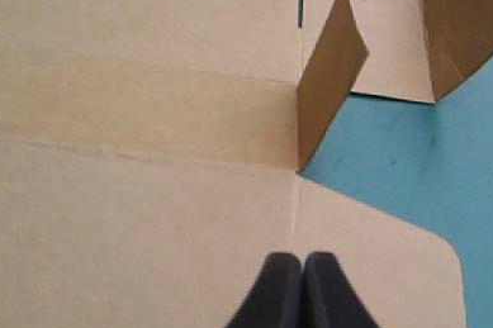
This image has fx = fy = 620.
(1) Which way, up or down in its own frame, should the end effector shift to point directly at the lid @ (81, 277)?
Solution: down
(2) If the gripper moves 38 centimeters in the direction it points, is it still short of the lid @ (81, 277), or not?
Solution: no
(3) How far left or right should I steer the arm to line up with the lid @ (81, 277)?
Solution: left 0.113 meters
